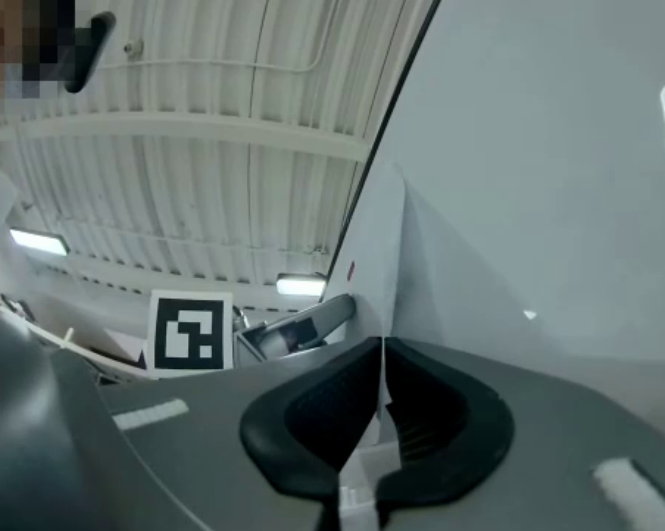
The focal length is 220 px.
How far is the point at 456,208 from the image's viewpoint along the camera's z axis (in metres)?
0.098

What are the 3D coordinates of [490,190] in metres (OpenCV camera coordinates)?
(0.067, -0.031, 0.075)

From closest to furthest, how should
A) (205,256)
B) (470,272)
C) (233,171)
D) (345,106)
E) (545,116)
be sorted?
(545,116)
(470,272)
(345,106)
(233,171)
(205,256)

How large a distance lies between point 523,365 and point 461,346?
0.032 meters

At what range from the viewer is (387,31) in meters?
0.801

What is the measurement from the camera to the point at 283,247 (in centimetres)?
197.6

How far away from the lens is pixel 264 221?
1.774 m

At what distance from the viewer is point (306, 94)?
43.56 inches

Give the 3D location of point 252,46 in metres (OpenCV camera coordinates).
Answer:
(-0.534, -1.187, 0.897)

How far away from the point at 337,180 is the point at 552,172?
5.215 ft

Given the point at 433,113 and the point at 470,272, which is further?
the point at 433,113

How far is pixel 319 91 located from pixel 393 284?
4.596ft

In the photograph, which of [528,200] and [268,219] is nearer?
[528,200]

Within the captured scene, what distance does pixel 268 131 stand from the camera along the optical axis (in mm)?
1107

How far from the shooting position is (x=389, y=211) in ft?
0.608

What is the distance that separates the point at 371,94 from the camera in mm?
1087

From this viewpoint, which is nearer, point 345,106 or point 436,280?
point 436,280

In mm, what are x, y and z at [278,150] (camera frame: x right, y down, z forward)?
(-384, -745, 1371)

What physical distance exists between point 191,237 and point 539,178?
2.261m

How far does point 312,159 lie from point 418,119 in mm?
1416

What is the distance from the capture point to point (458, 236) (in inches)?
3.76

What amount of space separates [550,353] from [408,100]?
23.0cm

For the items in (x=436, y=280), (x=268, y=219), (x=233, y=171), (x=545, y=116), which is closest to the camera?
(x=545, y=116)
